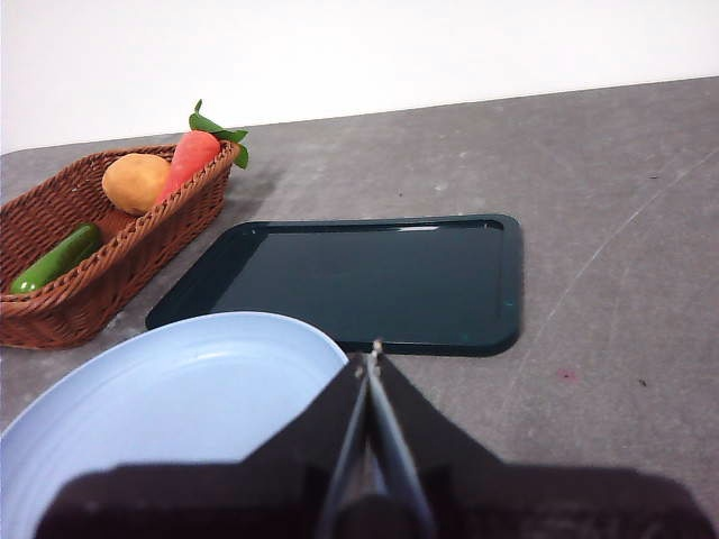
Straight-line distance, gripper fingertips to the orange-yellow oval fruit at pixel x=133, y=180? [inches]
Approximately 17.2 inches.
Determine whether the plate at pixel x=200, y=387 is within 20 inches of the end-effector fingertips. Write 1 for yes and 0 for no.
1
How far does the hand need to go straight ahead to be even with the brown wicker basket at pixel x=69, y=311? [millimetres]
Estimated 185 millimetres.
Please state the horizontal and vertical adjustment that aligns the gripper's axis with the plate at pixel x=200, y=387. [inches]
In the tool frame, pointing the fingers straight at the plate at pixel x=200, y=387 calls for a shift of 4.0 inches to the left and 4.3 inches down.
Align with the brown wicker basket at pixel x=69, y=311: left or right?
For the brown wicker basket at pixel x=69, y=311, it's left.
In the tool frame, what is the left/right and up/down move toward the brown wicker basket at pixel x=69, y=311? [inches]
To line the gripper up with the brown wicker basket at pixel x=69, y=311 in its own frame, it should move 7.7 inches to the left and 2.9 inches down.
